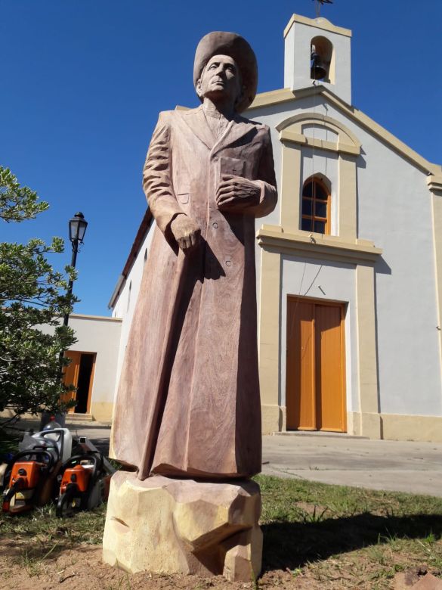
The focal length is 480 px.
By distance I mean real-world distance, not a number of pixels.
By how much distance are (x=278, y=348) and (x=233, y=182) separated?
8.87m

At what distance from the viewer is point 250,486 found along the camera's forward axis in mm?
2432

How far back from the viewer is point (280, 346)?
11.4 meters

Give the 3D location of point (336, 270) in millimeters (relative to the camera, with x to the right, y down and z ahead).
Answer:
(2967, -630, 12414)

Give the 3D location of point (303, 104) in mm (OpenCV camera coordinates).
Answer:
(2301, -5309, 13516)

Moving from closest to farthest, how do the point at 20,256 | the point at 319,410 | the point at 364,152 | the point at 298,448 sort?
the point at 20,256, the point at 298,448, the point at 319,410, the point at 364,152

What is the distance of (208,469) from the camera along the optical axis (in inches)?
91.6

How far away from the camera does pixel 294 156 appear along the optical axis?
1288 centimetres

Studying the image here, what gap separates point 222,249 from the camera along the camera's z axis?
8.80 feet

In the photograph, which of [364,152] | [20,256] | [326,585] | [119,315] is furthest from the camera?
[119,315]

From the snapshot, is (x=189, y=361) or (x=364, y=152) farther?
(x=364, y=152)

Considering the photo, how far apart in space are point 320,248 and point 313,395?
366 centimetres

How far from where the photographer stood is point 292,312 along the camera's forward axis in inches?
469

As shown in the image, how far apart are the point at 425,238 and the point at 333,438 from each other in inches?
252

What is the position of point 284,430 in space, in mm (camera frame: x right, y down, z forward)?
(1426, 3047, 10867)

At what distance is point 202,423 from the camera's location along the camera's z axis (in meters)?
2.39

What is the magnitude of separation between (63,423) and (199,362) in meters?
5.79

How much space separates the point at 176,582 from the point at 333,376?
10.3 meters

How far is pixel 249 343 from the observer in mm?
2590

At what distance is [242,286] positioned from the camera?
2.65 metres

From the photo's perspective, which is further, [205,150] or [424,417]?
[424,417]

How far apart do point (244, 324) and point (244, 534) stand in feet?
3.37
